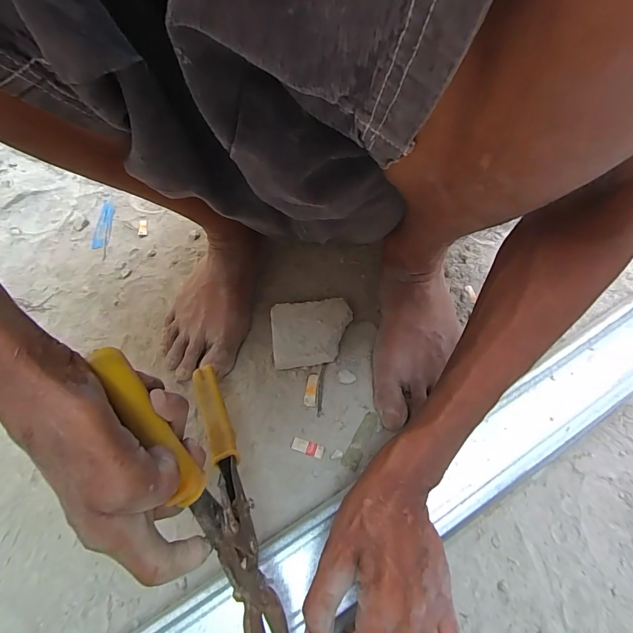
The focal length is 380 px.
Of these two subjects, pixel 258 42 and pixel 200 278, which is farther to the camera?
pixel 200 278

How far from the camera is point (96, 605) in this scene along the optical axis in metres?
0.312

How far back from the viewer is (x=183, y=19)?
125 millimetres

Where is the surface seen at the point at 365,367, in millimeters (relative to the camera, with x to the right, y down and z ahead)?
(53, 55, 415)

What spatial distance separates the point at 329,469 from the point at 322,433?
3.5 centimetres

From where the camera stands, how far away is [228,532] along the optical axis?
0.239 m

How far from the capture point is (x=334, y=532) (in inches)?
10.57

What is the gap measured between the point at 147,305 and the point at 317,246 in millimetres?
228

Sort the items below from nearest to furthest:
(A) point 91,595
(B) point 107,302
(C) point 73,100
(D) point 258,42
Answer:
(D) point 258,42 → (C) point 73,100 → (A) point 91,595 → (B) point 107,302

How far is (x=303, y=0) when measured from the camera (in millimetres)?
119

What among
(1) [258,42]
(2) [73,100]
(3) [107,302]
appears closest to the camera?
(1) [258,42]

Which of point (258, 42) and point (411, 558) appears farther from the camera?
point (411, 558)

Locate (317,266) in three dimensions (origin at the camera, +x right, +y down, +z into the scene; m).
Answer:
(0.001, -0.064, 0.490)

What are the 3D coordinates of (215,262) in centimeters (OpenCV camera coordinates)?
(-11.2, -6.0, 42.8)

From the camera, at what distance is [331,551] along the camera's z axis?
0.262 metres

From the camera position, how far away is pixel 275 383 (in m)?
0.410

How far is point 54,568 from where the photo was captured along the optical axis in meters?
0.329

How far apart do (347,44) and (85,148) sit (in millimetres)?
186

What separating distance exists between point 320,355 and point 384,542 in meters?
0.189

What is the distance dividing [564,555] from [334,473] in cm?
19.7

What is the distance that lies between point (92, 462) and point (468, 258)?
45.3 centimetres

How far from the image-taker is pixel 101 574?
1.064 feet

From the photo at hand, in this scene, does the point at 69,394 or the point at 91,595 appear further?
the point at 91,595
